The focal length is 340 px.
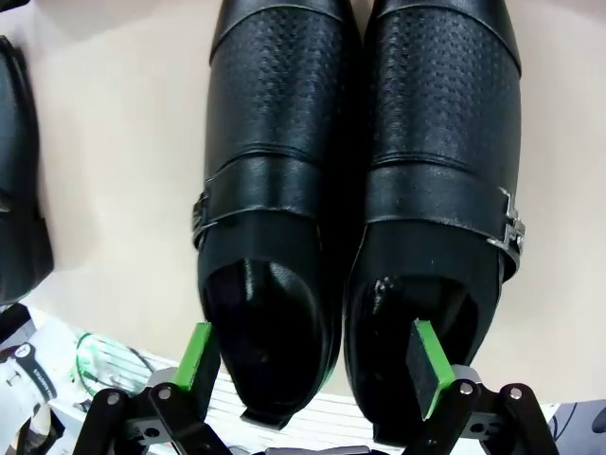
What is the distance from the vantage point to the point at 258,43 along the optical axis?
0.436 ft

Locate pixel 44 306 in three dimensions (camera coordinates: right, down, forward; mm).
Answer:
(-334, 92, 344)

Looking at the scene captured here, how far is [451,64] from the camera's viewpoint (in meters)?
0.116

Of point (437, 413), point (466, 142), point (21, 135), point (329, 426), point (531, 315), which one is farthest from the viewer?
point (329, 426)

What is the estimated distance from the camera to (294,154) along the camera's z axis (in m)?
0.129

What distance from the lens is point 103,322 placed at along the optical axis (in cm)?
31.5

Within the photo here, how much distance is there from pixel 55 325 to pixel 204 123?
2.002 ft

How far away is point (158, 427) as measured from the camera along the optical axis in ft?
0.274

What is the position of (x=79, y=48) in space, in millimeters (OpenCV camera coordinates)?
(-182, -150, 204)

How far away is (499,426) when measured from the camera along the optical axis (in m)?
0.081

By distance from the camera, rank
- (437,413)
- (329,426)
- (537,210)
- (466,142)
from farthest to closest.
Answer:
(329,426), (537,210), (466,142), (437,413)

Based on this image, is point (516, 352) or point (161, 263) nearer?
point (516, 352)

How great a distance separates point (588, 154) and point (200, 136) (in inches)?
9.83

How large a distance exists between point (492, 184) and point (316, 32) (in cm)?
9.7

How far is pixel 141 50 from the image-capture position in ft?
0.642

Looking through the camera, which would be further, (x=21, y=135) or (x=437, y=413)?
(x=21, y=135)

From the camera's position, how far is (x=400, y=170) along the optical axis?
0.119 m

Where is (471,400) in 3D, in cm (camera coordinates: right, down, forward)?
(4.7, 4.6, 8.0)

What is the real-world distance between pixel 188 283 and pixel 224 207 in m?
0.148

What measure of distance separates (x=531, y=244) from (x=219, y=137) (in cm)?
19.4

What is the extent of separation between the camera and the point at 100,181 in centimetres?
24.5

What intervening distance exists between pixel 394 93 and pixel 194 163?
0.146 metres

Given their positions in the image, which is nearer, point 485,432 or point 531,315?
point 485,432
